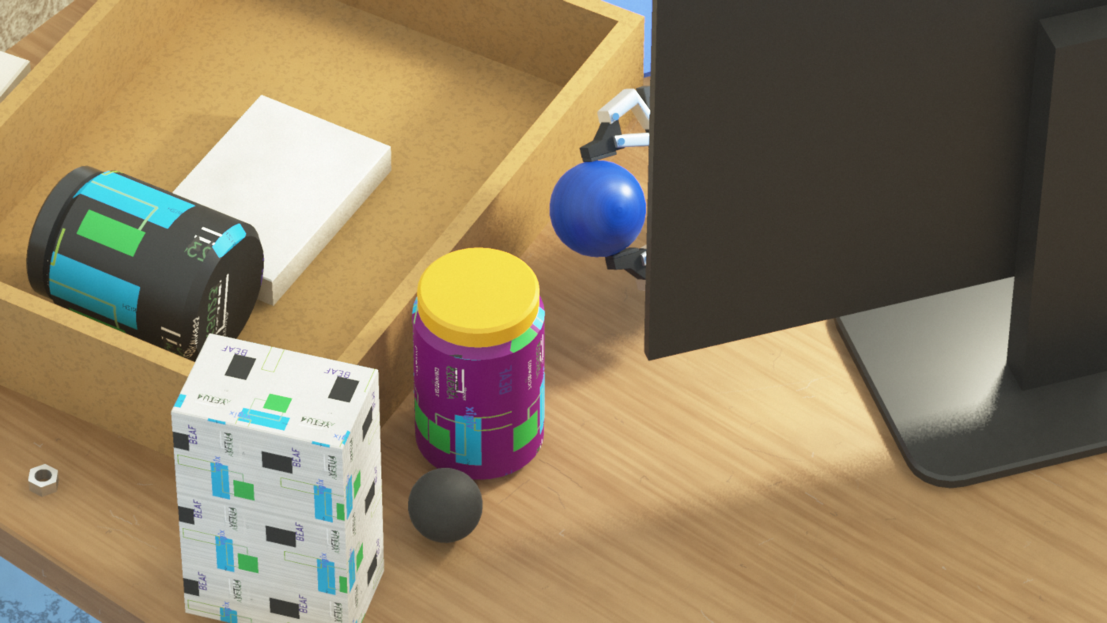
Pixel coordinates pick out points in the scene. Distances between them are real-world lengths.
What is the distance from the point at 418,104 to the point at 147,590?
16.92 inches

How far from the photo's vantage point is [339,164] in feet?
10.119

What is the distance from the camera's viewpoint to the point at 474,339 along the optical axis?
112.09 inches

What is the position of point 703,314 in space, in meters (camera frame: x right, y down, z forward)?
(0.085, 0.002, 2.877)

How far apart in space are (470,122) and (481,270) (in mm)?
284

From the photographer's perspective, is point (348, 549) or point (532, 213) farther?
point (532, 213)

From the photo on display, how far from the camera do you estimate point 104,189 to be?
2970 mm

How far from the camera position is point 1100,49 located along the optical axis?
2.792 metres

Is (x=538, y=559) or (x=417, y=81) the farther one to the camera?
(x=417, y=81)

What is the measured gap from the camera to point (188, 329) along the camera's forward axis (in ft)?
9.646

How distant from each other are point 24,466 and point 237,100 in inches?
13.03

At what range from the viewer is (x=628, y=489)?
2.927 m

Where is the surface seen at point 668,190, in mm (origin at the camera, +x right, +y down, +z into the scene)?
(64, -67, 2799)

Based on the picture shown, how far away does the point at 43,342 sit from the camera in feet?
9.631

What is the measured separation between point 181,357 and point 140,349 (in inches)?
0.98

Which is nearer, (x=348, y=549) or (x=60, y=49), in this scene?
(x=348, y=549)

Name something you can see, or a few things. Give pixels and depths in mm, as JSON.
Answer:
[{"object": "nut", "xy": [40, 475], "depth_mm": 2928}, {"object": "ball", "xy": [597, 209], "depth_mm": 2928}]

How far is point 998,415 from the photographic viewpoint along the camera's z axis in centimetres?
295.6
